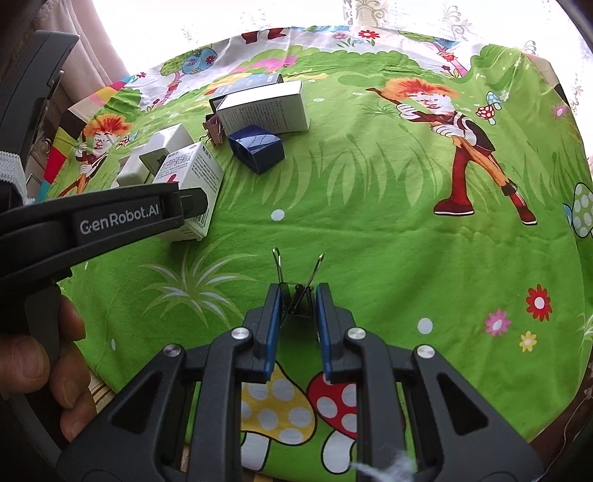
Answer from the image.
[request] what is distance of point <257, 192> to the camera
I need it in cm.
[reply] 17.5
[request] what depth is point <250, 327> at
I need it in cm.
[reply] 8.3
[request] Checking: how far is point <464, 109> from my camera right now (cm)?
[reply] 20.9
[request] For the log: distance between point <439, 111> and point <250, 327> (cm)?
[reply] 28.9
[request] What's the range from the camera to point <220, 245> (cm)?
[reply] 15.6
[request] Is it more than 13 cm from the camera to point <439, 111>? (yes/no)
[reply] yes
